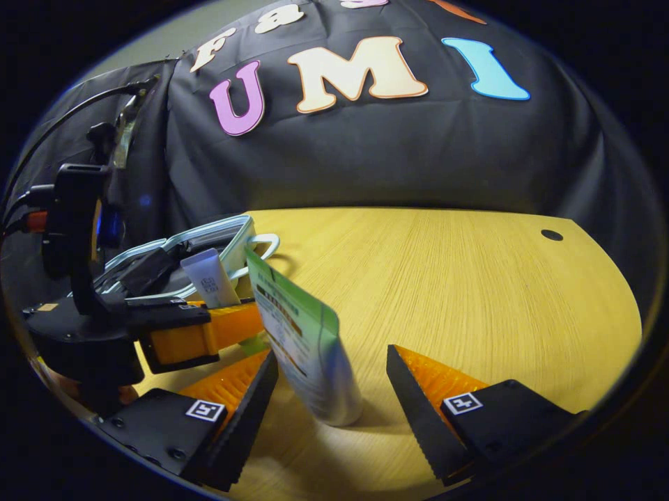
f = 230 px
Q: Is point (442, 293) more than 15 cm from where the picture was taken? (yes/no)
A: Yes.
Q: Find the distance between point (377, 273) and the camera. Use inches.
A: 12.3 in.
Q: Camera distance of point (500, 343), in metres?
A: 0.150 m.
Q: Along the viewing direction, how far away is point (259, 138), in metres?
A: 0.630 m.
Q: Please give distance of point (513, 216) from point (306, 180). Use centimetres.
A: 60.3 cm.
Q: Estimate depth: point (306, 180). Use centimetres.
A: 66.3 cm.
